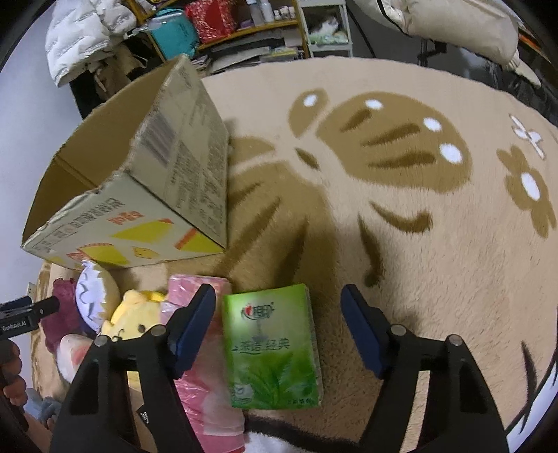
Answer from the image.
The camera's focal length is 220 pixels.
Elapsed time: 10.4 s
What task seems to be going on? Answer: Picking up items from the floor
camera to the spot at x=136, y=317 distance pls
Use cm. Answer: 12.0
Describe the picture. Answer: A dark gripper reaches toward a green pack beside a pink pack, other colorful items and a cardboard box on a beige patterned rug.
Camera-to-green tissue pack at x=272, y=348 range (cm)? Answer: 10.3
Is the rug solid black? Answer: No, it is beige with a brown and white pattern.
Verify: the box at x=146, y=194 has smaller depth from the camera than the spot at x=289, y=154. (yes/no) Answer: yes
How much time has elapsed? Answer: 10.4 s
